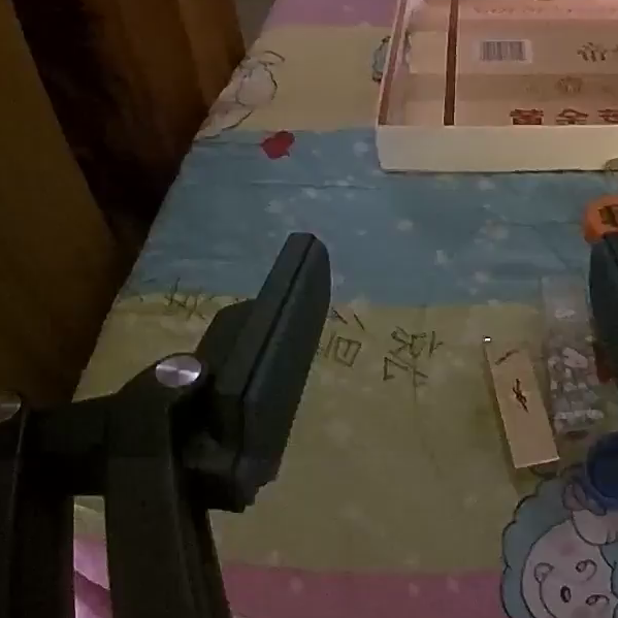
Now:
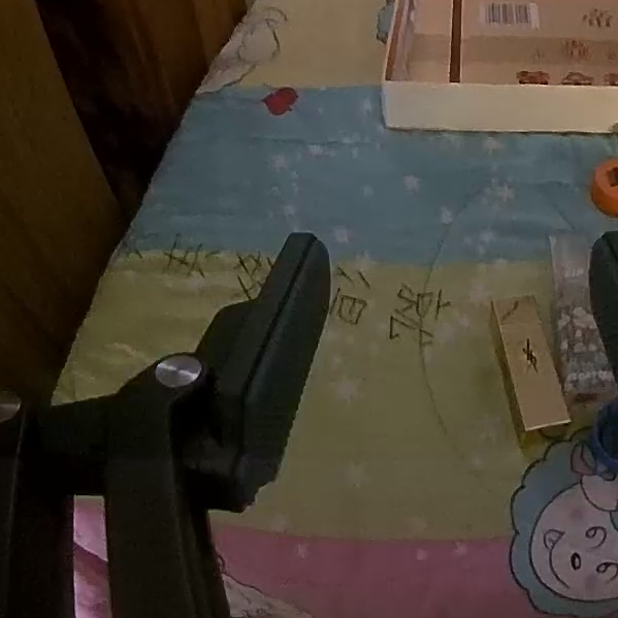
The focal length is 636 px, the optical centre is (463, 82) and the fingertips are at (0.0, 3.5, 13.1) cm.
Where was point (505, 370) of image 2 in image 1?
[497, 409]
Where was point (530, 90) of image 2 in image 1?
[524, 130]
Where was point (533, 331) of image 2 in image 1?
[524, 372]
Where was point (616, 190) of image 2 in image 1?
[608, 227]
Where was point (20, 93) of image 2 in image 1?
[15, 145]
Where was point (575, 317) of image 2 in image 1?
[565, 357]
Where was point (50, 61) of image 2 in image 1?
[45, 108]
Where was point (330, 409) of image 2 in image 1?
[323, 450]
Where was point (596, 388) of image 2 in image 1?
[586, 425]
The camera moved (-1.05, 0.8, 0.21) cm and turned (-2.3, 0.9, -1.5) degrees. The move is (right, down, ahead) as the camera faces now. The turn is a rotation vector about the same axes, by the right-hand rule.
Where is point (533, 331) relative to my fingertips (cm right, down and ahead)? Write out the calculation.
Same point in image 1: (524, 372)
Lens distortion: noticeable, but triangulation still works here
With the camera's turn undone = (524, 372) rotated by (2.3, -0.9, 1.5) degrees = (506, 343)
Shift in x = 506 - 533 = -27 px
Pixels from centre = 506 - 463 = 43 px
Depth = (focal length * move right - pixels from centre * move ahead) / shift = (636 * (-1.05) - 43 * 0.21) / (-27) = (-667.8 - 9.03) / (-27) = -676.83 / (-27) = 25.1 cm
Right of the camera ≈ 3.0 cm
Down from the camera ≈ 10.4 cm
Offset = (right, down, depth) - fingertips = (3.0, 10.4, 25.1) - (0.0, 3.5, 13.1) = (3.0, 6.9, 12.0) cm
If I closed now, would that point be between the fingertips? no
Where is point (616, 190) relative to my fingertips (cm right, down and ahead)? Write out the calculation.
Same point in image 1: (608, 227)
Lens distortion: small
With the camera's turn undone = (608, 227) rotated by (2.3, -0.9, 1.5) degrees = (593, 203)
Shift in x = 593 - 616 = -23 px
Pixels from centre = 593 - 463 = 130 px
Depth = (focal length * move right - pixels from centre * move ahead) / shift = (636 * (-1.05) - 130 * 0.21) / (-23) = (-667.8 - 27.3) / (-23) = -695.1 / (-23) = 30.2 cm
Right of the camera ≈ 7.5 cm
Down from the camera ≈ 5.3 cm
Offset = (right, down, depth) - fingertips = (7.5, 5.3, 30.2) - (0.0, 3.5, 13.1) = (7.5, 1.8, 17.1) cm
If I closed now, would that point be between the fingertips? no
